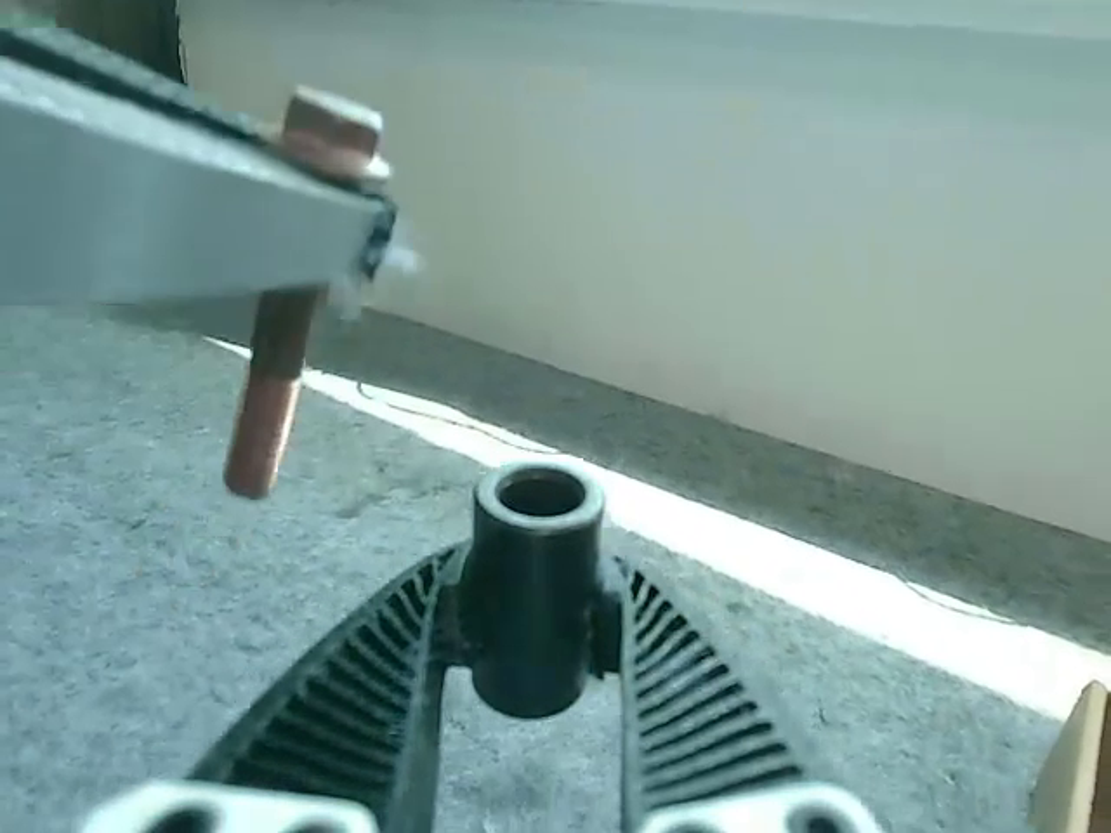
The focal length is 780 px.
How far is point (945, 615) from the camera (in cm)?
35.4
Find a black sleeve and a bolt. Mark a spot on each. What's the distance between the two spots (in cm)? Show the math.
Black sleeve: at (539, 582), depth ≈ 10.1 cm
Bolt: at (278, 347), depth ≈ 13.5 cm
Difference in the image plane ≈ 5.7 cm
Depth difference = 13.5 − 10.1 = 3.4 cm
Distance = √(difference in the image plane² + depth difference²) = √(5.7² + 3.4²) = 6.6 cm
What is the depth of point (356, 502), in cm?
39.4
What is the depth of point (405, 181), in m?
0.591
